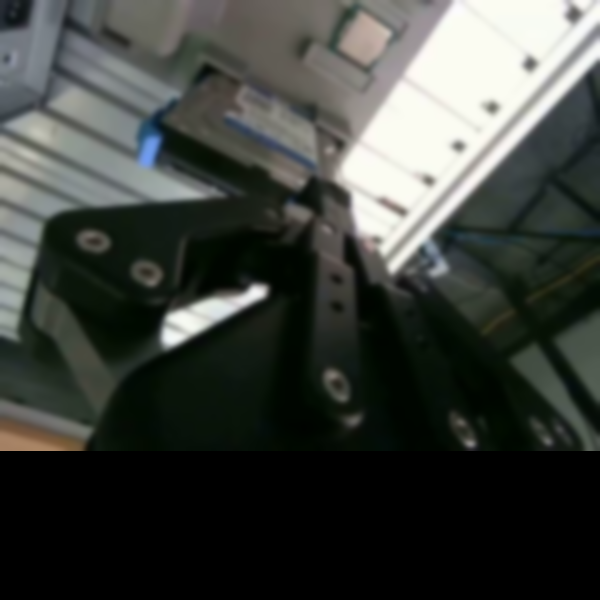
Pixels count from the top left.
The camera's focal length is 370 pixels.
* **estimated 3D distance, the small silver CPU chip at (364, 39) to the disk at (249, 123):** 12.2 centimeters
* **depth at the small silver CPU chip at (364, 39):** 27.0 centimeters
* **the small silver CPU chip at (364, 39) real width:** 3.8 centimeters
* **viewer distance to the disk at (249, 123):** 21.3 centimeters
